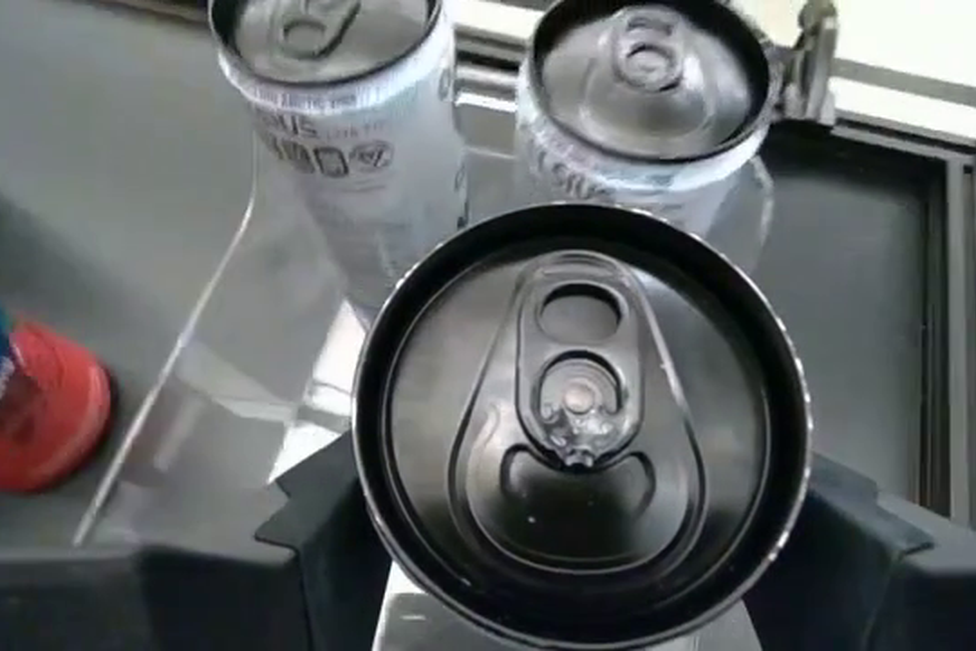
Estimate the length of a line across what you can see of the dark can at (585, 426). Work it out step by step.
Physical size ≈ 5.6 cm
Edges: (355, 426), (810, 426)
Apparent size = 810 - 355 = 455 px
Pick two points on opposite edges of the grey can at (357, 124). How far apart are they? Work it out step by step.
Physical size ≈ 5.0 cm
Edges: (283, 165), (454, 72)
Apparent size = √((454 - 283)² + (165 - 72)²) = 195 px
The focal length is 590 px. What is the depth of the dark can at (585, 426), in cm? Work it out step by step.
Depth = focal length × physical size / apparent size = 590 × 5.6 / 455 = 7.3 cm
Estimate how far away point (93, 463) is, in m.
0.26
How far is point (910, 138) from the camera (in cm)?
30.5
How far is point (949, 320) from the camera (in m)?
0.27
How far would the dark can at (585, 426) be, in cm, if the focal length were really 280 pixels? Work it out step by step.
Depth = focal length × physical size / apparent size = 280 × 5.6 / 455 = 3.4 cm
